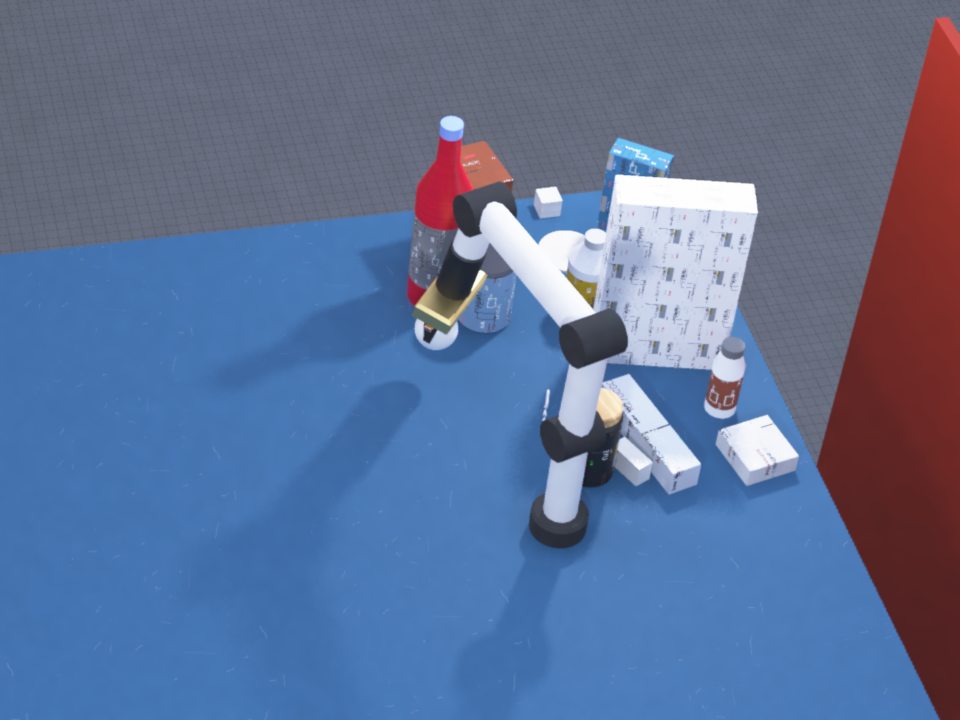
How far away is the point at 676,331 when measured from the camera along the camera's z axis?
3354mm

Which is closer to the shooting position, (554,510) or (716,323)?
(554,510)

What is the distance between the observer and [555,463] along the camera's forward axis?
10.069 feet

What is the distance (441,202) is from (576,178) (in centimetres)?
177.8

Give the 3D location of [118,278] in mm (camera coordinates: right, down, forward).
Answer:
(-493, -111, 3428)

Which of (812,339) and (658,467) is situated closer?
(658,467)

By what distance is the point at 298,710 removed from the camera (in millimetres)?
2928

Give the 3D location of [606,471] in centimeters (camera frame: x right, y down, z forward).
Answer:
(16.2, 14.2, 320.8)

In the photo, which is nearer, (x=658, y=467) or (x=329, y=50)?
(x=658, y=467)

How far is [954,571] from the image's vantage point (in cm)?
376.8

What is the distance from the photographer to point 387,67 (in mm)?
5263

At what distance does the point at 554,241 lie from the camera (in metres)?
3.559

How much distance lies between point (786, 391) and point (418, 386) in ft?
4.881

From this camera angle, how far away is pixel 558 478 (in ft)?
10.104

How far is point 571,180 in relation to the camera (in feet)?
16.574

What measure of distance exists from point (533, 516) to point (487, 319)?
361mm

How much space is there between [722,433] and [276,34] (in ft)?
7.553
